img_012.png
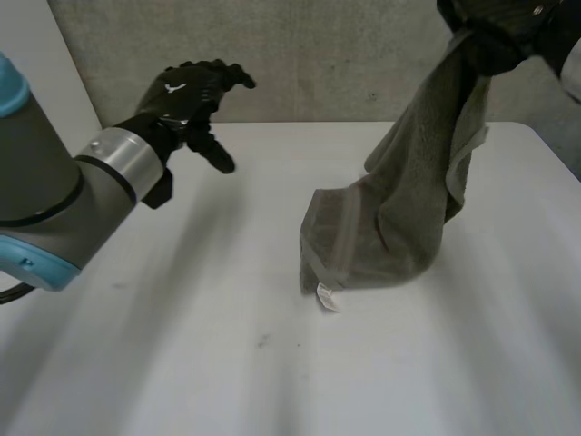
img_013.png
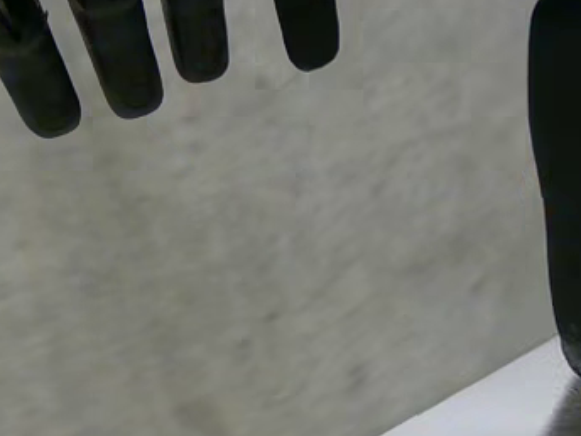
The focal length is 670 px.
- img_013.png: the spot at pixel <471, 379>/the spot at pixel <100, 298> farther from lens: The spot at pixel <471, 379>.
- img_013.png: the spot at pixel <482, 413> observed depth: 70.7cm.
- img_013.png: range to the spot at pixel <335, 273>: 72.0cm.
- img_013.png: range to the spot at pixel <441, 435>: 68.0cm.
